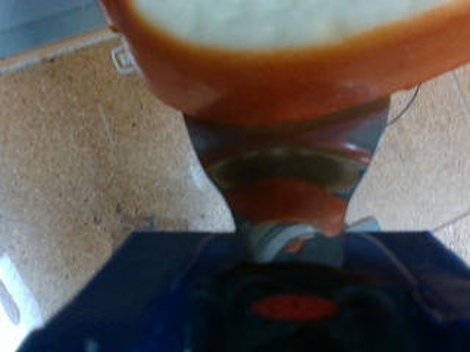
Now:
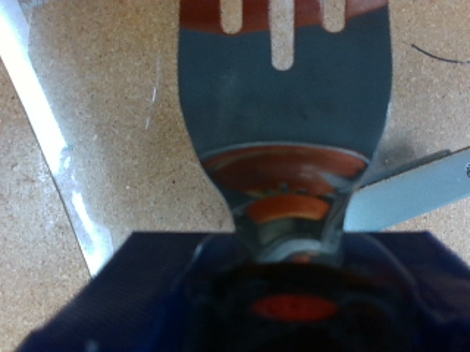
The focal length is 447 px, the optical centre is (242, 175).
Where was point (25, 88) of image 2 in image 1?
out of view
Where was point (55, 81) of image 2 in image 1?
out of view
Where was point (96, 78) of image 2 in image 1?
out of view
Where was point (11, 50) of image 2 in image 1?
out of view
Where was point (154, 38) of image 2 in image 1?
[43, 127]
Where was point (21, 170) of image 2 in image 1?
out of view
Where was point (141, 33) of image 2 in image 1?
[28, 122]
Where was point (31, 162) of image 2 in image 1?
out of view
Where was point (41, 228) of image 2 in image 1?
out of view
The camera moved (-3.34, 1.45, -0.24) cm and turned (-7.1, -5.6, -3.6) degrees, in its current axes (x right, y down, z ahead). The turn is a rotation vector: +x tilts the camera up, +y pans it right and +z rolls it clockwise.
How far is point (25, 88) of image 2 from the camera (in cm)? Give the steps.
In image 1: out of view, so can't triangulate
Estimated depth ≈ 25.3 cm
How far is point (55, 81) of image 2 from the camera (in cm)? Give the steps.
In image 1: out of view, so can't triangulate
Estimated depth ≈ 25.5 cm
